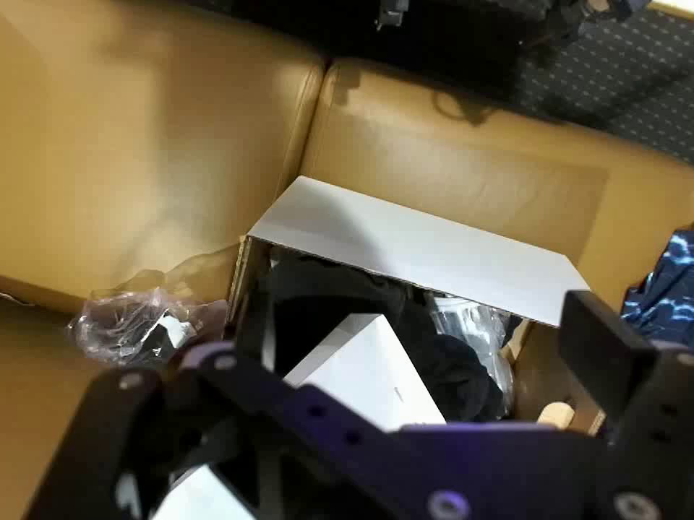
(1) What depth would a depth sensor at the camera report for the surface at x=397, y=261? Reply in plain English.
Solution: The camera sees the surface at x=397, y=261 at a depth of 55.2 centimeters.
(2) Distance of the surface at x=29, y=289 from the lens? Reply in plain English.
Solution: The z-distance from the camera to the surface at x=29, y=289 is 79.2 centimeters.
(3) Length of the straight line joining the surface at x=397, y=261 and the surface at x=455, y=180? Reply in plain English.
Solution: The surface at x=455, y=180 lies at a distance from the surface at x=397, y=261 of about 26.1 centimeters.
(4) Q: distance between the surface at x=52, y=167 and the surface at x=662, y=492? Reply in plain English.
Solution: The real-world distance between the surface at x=52, y=167 and the surface at x=662, y=492 is approximately 83.2 centimeters.
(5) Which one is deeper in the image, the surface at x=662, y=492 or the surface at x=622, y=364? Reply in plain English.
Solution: Of the surface at x=622, y=364 and the surface at x=662, y=492, the one with the larger depth is the surface at x=622, y=364.
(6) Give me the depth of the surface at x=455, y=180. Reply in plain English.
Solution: Relative to the camera, the surface at x=455, y=180 sits at a depth of 76.3 centimeters.
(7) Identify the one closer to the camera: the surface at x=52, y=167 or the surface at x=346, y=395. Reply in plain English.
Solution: Between the surface at x=346, y=395 and the surface at x=52, y=167, the nearer to the camera turns out to be the surface at x=346, y=395.
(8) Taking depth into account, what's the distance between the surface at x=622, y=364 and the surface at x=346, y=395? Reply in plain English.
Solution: Measured in 3D, the distance from the surface at x=622, y=364 to the surface at x=346, y=395 is 42.5 centimeters.
